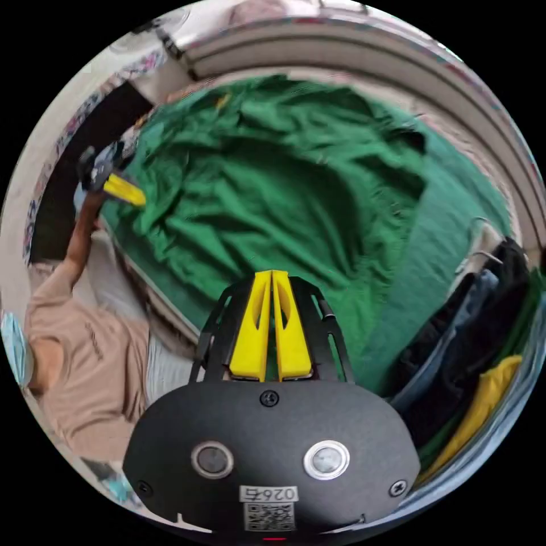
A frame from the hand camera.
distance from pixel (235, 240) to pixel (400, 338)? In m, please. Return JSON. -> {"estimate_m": 0.399}
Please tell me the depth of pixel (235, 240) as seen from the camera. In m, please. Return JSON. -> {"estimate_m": 0.318}
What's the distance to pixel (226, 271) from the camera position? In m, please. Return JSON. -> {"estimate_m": 0.332}
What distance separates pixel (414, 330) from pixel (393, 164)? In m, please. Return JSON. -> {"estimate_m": 0.354}
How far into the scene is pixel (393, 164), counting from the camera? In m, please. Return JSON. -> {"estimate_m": 0.232}
